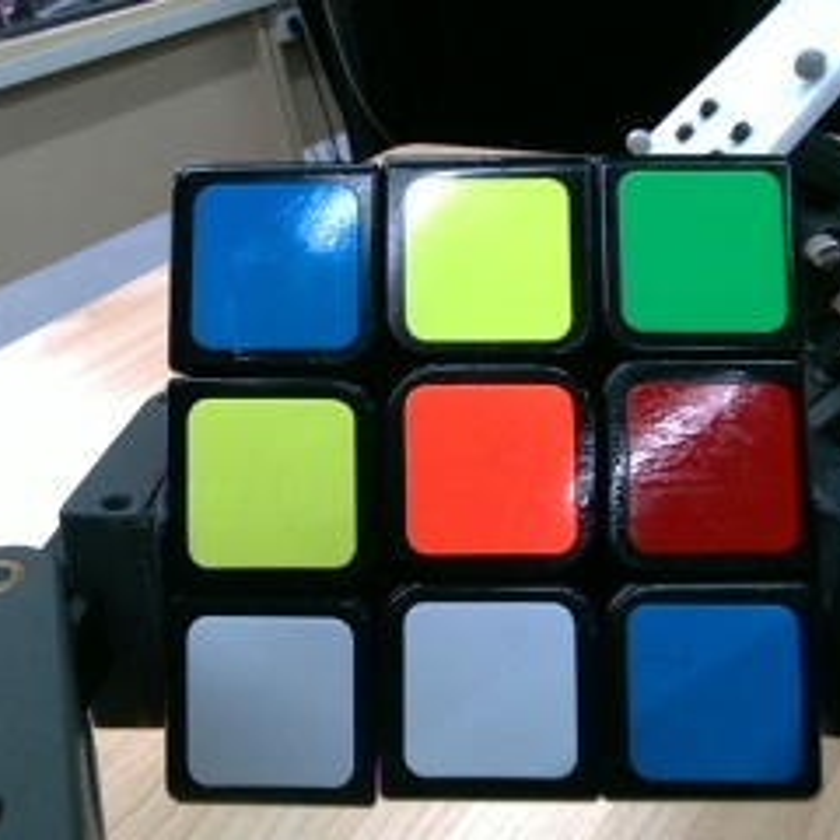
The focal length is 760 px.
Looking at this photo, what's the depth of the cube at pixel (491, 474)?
8 cm

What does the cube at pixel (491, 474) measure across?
6 cm

